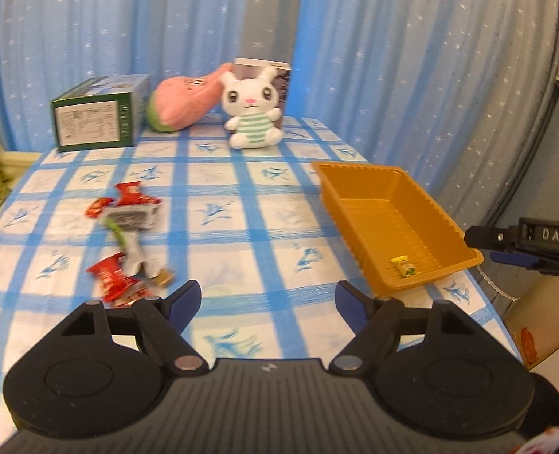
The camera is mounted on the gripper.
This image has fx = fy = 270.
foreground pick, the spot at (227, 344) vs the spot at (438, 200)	The spot at (227, 344).
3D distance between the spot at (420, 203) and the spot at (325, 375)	49.1 centimeters.
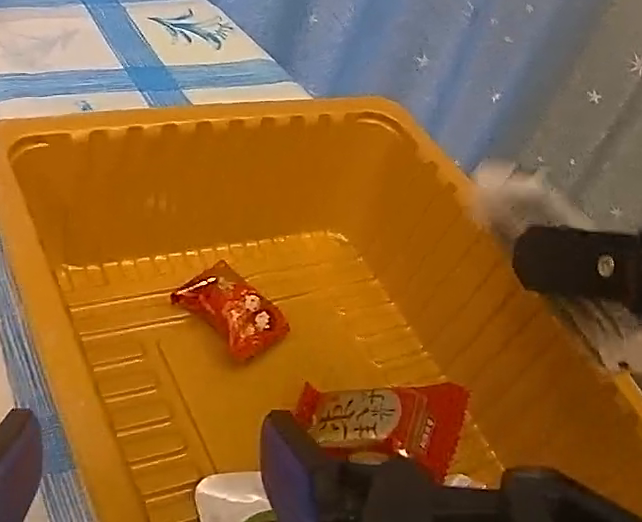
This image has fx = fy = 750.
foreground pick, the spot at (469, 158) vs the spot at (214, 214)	The spot at (214, 214).
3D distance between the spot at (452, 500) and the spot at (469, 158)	103.7 centimeters.
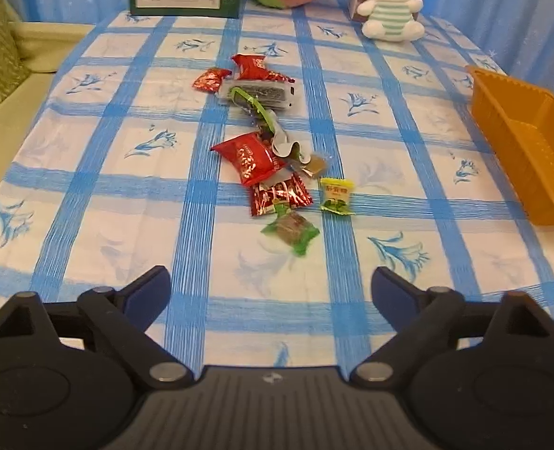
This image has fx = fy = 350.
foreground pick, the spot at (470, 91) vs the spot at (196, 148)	The spot at (196, 148).
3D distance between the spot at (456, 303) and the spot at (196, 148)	30.6 centimeters.
